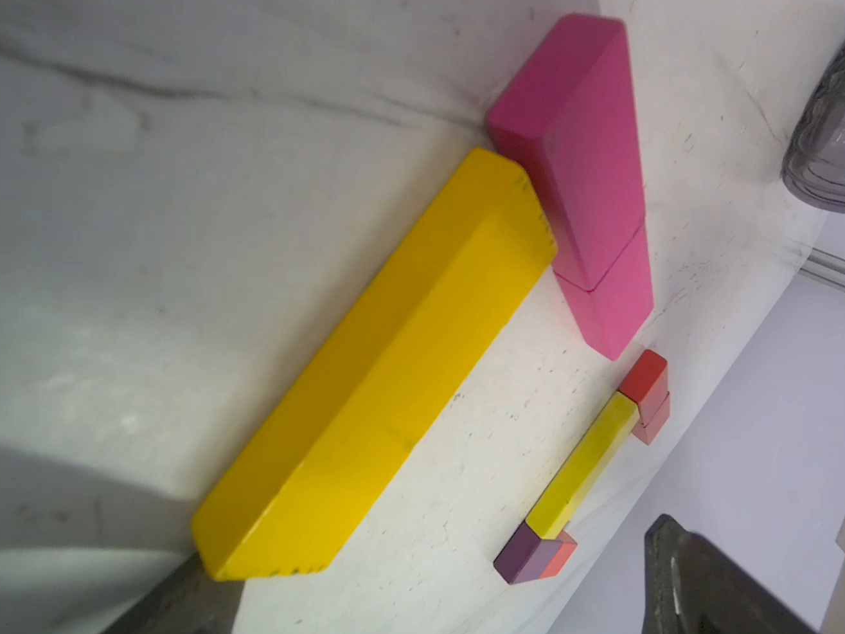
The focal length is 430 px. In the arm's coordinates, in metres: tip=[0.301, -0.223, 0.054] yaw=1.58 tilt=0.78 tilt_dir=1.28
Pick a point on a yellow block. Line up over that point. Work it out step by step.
Yellow block: at (295, 493)
Going straight down, the gripper lands at: (373, 452)
Gap right in the picture ≈ -0.023 m
Gap up in the picture ≈ 0.024 m, after correcting for the viewing angle (in raw pixels, the point is below the landing spot)
Picture right, in the arm's axes = (cos(yaw), sin(yaw)) = (cos(1.58), sin(1.58)) = (-0.009, 1.000)
Picture up, in the arm's axes = (-sin(yaw), cos(yaw)) = (-1.000, -0.009)
Move = gap right × picture right + gap up × picture up = -0.023 × (-0.009, 1.000) + 0.024 × (-1.000, -0.009) = (-0.024, -0.023) m
Target = tip + move = (0.301, -0.223) + (-0.024, -0.023) = (0.277, -0.246) m
Length of the move = √((-0.024)² + (-0.023)²) = 0.033 m
Lined up before the move (within 0.02 m)? 0.033 ≥ 0.02, so no
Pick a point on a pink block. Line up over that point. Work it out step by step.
Pink block: at (561, 121)
Going straight down, the gripper lands at: (373, 452)
Gap right in the picture ≈ 0.042 m
Gap up in the picture ≈ 0.075 m
Picture right, in the arm's axes = (cos(yaw), sin(yaw)) = (cos(1.58), sin(1.58)) = (-0.009, 1.000)
Picture up, in the arm's axes = (-sin(yaw), cos(yaw)) = (-1.000, -0.009)
Move = gap right × picture right + gap up × picture up = 0.042 × (-0.009, 1.000) + 0.075 × (-1.000, -0.009) = (-0.075, 0.041) m
Target = tip + move = (0.301, -0.223) + (-0.075, 0.041) = (0.226, -0.182) m
Length of the move = √((-0.075)² + 0.041²) = 0.085 m
Lined up before the move (within 0.02 m)? 0.085 ≥ 0.02, so no
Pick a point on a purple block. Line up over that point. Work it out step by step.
Purple block: at (527, 555)
Going straight down, the gripper lands at: (373, 452)
Gap right in the picture ≈ 0.070 m
Gap up in the picture ≈ -0.149 m
Picture right, in the arm's axes = (cos(yaw), sin(yaw)) = (cos(1.58), sin(1.58)) = (-0.009, 1.000)
Picture up, in the arm's axes = (-sin(yaw), cos(yaw)) = (-1.000, -0.009)
Move = gap right × picture right + gap up × picture up = 0.070 × (-0.009, 1.000) + (-0.149) × (-1.000, -0.009) = (0.148, 0.071) m
Target = tip + move = (0.301, -0.223) + (0.148, 0.071) = (0.449, -0.152) m
Length of the move = √(0.148² + 0.071²) = 0.164 m
Lined up before the move (within 0.02 m)? 0.164 ≥ 0.02, so no
